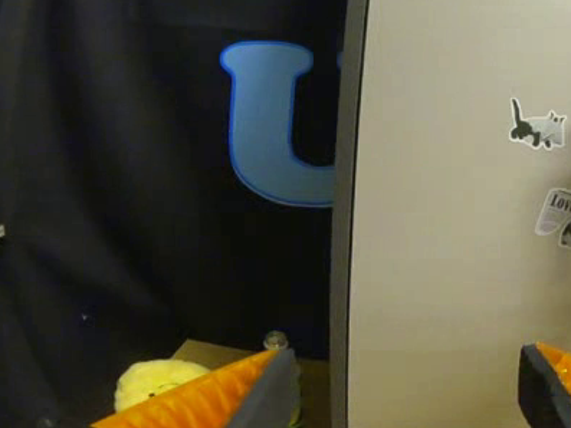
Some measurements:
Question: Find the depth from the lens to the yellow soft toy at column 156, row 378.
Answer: 0.615 metres.

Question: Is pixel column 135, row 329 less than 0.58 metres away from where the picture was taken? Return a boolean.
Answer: false

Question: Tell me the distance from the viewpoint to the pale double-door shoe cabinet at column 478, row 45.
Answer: Around 0.329 metres.

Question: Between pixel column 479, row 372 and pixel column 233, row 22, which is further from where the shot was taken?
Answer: Looks like pixel column 233, row 22.

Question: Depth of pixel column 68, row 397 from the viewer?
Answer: It's 1.028 metres away.

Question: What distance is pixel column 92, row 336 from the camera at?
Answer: It's roughly 0.993 metres from the lens.

